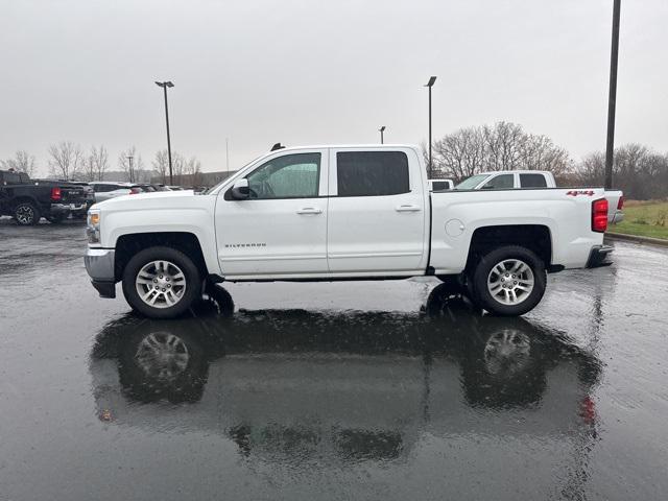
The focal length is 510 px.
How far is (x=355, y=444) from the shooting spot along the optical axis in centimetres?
321

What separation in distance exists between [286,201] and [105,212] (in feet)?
6.97

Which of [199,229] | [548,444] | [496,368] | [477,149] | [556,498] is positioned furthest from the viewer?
[477,149]

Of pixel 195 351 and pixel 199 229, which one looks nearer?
pixel 195 351

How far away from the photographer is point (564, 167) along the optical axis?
62.8 m

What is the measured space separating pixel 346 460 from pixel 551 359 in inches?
101

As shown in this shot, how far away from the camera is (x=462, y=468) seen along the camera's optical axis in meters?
2.93

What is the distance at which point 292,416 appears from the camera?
11.7ft

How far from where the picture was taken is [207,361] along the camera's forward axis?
4695 millimetres

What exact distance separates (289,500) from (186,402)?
1.49m

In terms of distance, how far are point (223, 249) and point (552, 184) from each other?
1121 cm

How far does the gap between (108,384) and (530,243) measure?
16.3ft

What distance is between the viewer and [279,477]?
2.86m

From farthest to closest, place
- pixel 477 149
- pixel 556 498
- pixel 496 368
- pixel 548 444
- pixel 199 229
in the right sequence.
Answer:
pixel 477 149, pixel 199 229, pixel 496 368, pixel 548 444, pixel 556 498

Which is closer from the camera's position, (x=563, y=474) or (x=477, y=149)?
(x=563, y=474)

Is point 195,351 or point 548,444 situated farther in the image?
point 195,351

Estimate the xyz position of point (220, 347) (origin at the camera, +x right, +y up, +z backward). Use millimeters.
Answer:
(-1141, -973, -5098)

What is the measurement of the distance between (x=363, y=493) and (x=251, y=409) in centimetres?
126

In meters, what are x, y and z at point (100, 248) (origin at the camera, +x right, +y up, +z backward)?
(-2.76, 0.02, -5.98)

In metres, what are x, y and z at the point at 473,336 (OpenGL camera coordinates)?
(1.48, -0.91, -5.36)

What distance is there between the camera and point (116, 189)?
26188 millimetres

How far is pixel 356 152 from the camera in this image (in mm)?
6172

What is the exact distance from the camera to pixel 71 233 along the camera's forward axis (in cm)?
1728
